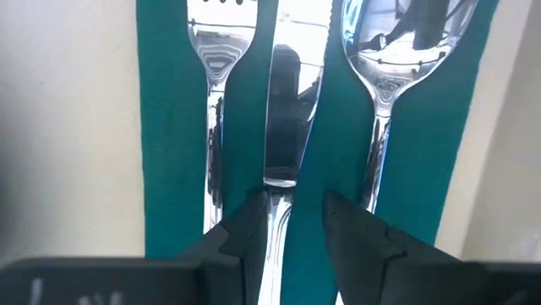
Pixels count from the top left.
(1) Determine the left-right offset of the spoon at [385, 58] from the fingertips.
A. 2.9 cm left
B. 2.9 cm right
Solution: B
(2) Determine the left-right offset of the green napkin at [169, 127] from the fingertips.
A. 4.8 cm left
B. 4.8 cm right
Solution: A
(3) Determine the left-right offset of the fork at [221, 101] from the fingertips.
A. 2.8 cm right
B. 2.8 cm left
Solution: B
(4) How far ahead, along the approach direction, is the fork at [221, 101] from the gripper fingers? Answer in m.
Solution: 0.005 m.
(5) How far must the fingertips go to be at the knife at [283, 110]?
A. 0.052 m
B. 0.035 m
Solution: B
